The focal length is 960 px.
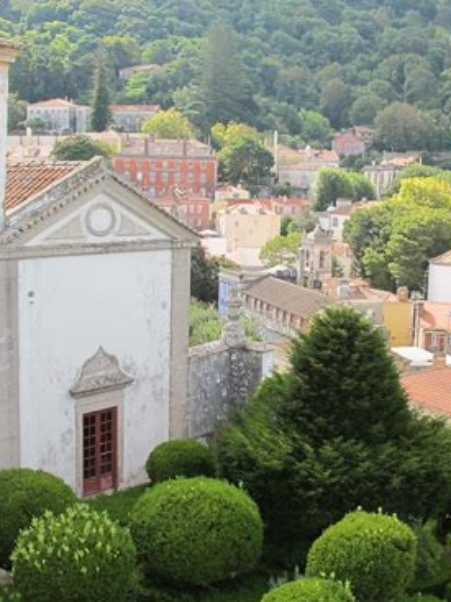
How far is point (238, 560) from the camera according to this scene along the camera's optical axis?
566 inches

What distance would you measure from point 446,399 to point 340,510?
1887 centimetres

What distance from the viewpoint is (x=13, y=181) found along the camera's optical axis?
1968cm

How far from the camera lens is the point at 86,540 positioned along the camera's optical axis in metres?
12.4

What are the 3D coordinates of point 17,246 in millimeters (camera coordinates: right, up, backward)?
(-3730, 968, -17564)

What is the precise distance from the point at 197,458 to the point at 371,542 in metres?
5.75

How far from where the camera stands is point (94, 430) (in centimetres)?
1964

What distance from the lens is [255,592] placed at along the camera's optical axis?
48.9 ft

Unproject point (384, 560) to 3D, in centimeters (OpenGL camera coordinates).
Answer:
(220, -359, -1316)

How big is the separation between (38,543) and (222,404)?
10.6 metres

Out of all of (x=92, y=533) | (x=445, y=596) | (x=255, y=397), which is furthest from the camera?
(x=255, y=397)

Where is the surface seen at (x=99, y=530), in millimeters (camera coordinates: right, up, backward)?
(-1623, -2963, -12513)

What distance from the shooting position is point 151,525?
14394mm

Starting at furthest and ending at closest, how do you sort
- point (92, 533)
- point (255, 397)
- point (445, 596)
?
1. point (255, 397)
2. point (445, 596)
3. point (92, 533)

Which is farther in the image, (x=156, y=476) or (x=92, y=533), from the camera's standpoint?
(x=156, y=476)

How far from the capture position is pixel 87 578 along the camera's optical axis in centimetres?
1208

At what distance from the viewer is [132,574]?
12.7m

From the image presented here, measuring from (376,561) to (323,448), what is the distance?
3.65m

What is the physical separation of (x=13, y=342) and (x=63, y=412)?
6.26ft

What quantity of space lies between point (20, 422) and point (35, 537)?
18.5ft

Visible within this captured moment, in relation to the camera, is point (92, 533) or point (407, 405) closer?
point (92, 533)

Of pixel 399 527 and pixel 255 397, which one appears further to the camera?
pixel 255 397

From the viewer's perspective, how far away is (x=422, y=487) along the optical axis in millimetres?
16879
